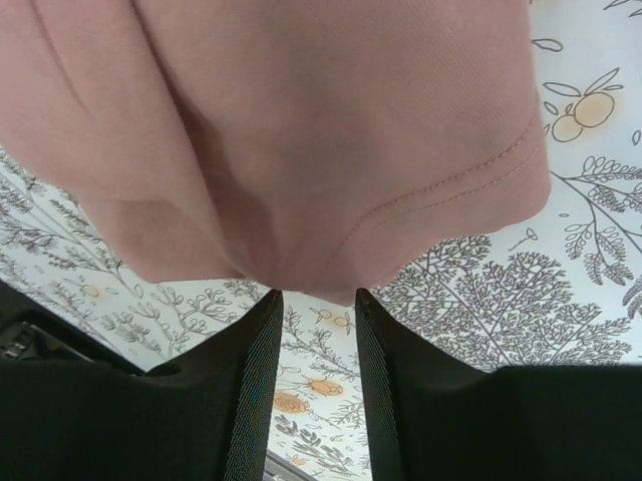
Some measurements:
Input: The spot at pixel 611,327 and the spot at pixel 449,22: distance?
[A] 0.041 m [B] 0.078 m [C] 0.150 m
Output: C
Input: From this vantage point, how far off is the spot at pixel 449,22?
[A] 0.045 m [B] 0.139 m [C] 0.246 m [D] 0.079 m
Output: D
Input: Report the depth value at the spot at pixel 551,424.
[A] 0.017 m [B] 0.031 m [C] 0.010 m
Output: B
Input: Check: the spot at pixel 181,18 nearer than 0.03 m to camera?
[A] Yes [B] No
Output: B
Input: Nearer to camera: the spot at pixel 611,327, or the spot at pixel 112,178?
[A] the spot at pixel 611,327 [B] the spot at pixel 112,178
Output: B
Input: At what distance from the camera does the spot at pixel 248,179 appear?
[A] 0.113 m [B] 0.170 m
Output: A
